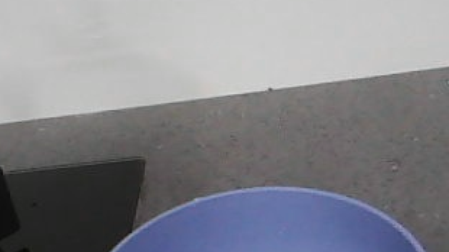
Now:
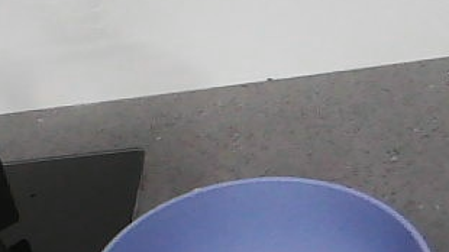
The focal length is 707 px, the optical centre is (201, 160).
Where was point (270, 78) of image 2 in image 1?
[270, 88]
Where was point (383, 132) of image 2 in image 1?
[382, 141]
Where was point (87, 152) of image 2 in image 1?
[88, 162]
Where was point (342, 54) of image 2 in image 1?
[342, 64]
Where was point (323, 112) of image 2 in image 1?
[323, 121]
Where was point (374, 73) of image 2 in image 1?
[374, 82]
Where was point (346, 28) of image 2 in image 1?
[346, 38]
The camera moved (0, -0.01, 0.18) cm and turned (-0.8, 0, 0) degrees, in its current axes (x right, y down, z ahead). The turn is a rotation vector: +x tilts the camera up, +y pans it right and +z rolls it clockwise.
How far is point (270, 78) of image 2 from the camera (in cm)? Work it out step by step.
Same point in image 1: (270, 88)
Lens distortion: small
With the camera's turn undone = (270, 88) rotated by (0.8, 0, 0) degrees = (270, 78)
Shift in x = 270 - 270 = 0 px, too small to triangulate
Estimated depth ≈ 62.9 cm
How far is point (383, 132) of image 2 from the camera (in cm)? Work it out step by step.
Same point in image 1: (382, 141)
Lens distortion: small
With the camera's turn undone = (382, 141) rotated by (0.8, 0, 0) degrees = (382, 131)
Shift in x = 382 - 383 = -1 px, too small to triangulate
Estimated depth ≈ 51.6 cm
